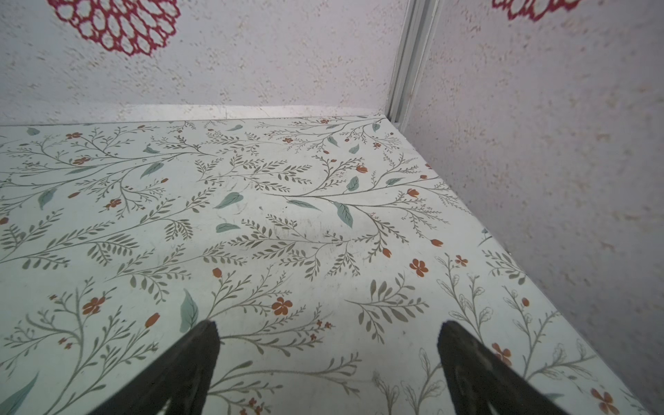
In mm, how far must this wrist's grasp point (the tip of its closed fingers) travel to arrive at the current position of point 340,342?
86

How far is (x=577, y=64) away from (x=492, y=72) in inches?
3.64

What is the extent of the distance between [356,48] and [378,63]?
0.053 metres

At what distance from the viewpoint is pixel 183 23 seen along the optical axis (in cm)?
35.1

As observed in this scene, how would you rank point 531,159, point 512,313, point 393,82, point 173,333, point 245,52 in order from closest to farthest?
point 173,333 → point 512,313 → point 531,159 → point 245,52 → point 393,82

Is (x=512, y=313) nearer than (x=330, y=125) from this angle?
Yes

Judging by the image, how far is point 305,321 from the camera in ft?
0.576

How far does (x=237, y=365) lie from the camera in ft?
0.503

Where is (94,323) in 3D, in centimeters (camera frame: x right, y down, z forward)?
(-16.7, 8.0, 16.4)

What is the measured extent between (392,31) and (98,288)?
1.700 ft

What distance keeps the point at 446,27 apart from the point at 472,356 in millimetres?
443

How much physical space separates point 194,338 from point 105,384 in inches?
4.91

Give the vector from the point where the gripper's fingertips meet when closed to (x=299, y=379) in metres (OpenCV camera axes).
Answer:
(-0.019, 0.057, 0.055)

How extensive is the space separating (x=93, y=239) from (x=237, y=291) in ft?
0.485

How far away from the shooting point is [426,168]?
33.6cm

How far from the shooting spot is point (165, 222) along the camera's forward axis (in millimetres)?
232

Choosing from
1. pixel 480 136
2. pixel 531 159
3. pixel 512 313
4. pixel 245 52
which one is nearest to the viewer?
pixel 512 313

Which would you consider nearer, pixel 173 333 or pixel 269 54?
pixel 173 333

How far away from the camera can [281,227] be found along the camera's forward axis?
0.239 meters

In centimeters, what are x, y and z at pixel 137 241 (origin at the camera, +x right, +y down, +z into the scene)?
(-17.8, 3.4, 21.4)

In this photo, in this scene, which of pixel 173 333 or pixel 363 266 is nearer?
pixel 173 333

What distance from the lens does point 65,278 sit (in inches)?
7.27

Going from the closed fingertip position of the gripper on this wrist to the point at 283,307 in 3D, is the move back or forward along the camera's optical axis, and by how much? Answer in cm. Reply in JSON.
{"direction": "forward", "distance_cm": 8.7}

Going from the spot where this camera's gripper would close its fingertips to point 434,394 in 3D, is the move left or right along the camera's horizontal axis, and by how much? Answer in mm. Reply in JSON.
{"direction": "right", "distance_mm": 69}

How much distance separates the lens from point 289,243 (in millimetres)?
225

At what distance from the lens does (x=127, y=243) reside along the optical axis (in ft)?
0.693

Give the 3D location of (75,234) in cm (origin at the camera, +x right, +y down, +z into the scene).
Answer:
(-23.7, 2.8, 21.4)
